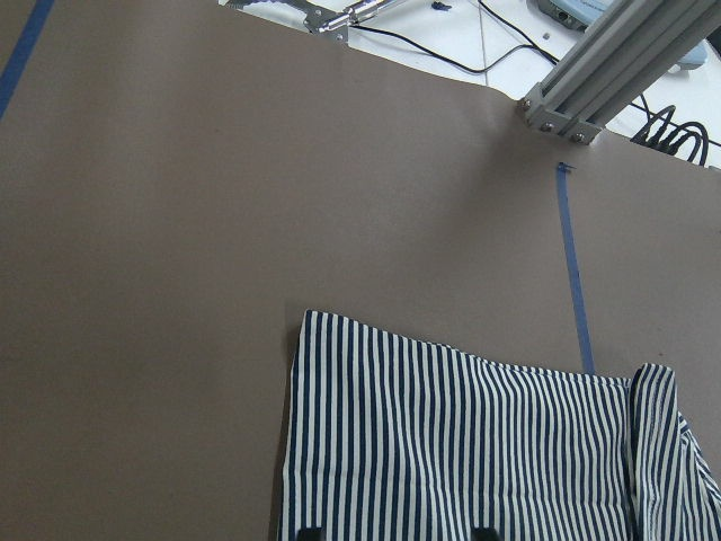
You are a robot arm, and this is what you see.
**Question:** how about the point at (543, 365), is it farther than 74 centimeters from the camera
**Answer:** Nope.

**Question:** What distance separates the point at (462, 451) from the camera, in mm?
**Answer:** The estimated depth of the point at (462, 451) from the camera is 311 millimeters.

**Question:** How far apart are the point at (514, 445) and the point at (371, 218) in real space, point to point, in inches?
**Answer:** The real-world distance between the point at (514, 445) and the point at (371, 218) is approximately 6.8 inches.

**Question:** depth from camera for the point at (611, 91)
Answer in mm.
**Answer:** In this image, the depth of the point at (611, 91) is roughly 413 millimeters.

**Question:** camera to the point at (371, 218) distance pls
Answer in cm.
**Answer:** In camera coordinates, the point at (371, 218) has a depth of 35.9 centimeters.

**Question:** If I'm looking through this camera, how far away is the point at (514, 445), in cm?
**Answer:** The point at (514, 445) appears at a camera distance of 32.3 centimeters.

